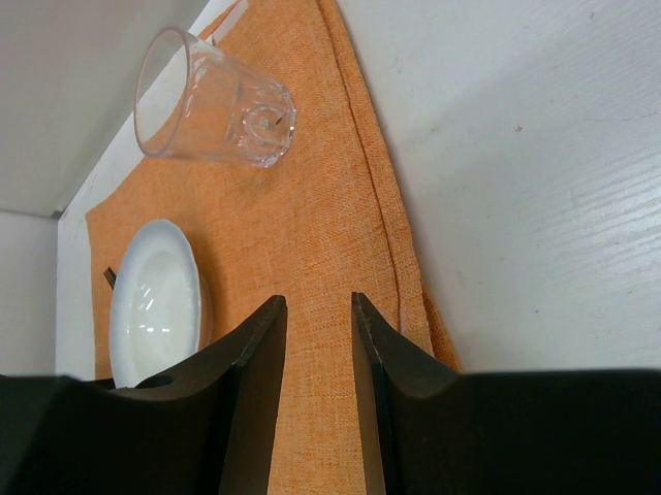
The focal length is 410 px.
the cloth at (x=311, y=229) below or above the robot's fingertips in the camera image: above
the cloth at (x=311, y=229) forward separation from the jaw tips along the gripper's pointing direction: 100 mm
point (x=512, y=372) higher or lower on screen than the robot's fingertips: lower
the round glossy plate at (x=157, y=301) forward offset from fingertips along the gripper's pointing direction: 134 mm
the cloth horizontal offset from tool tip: 8 mm left
